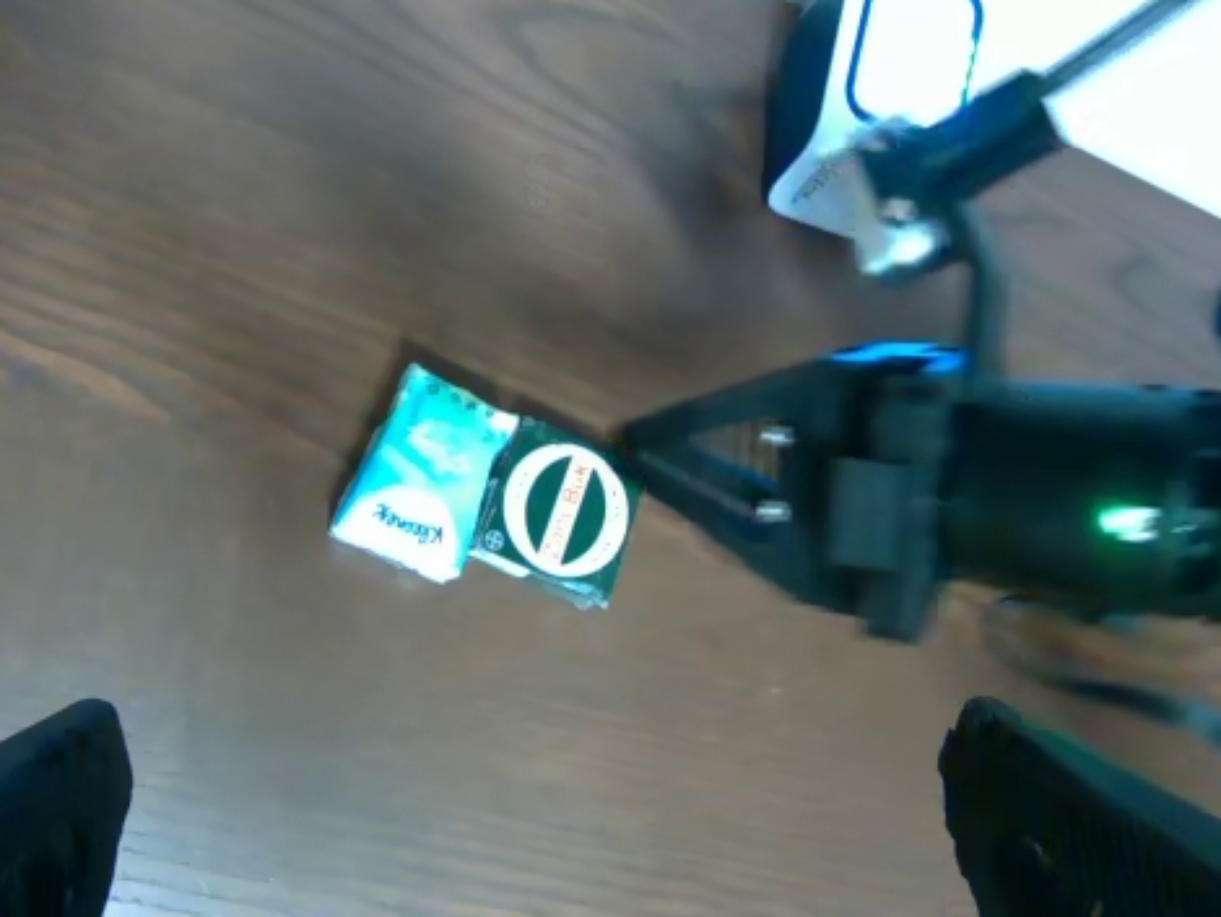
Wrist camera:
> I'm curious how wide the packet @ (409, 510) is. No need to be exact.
About 0.05 m, judging by the image.
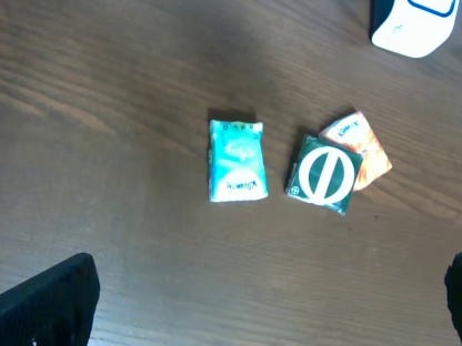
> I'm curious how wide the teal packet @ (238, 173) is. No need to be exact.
About 0.05 m, judging by the image.
